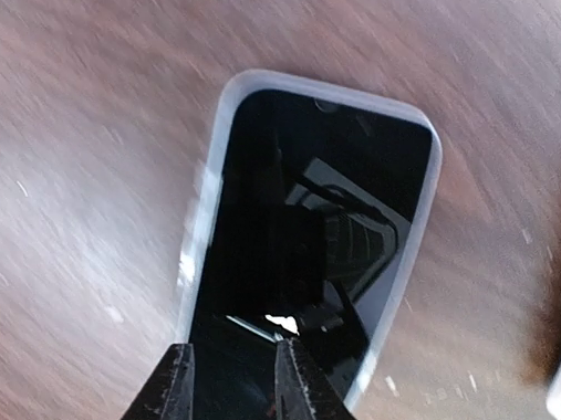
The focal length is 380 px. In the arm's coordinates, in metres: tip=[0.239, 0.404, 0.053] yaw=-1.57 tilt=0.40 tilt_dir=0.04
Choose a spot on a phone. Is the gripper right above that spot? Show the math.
Phone: pixel (319, 176)
Where the gripper would land: (235, 306)
Error right in the picture ≈ 0.031 m
Error up in the picture ≈ 0.048 m
Picture right, in the arm's axes = (cos(yaw), sin(yaw)) = (cos(-1.57), sin(-1.57)) = (0.001, -1.000)
Picture up, in the arm's axes = (-sin(yaw), cos(yaw)) = (1.000, 0.001)
Move = error right * picture right + error up * picture up = 0.031 * (0.001, -1.000) + 0.048 * (1.000, 0.001) = (0.048, -0.031) m
Target = tip + move = (0.239, 0.404) + (0.048, -0.031) = (0.287, 0.373) m
Length of the move = sqrt(0.048^2 + (-0.031)^2) = 0.057 m
Lined up (within 0.02 m)? 0.057 >= 0.02, so no
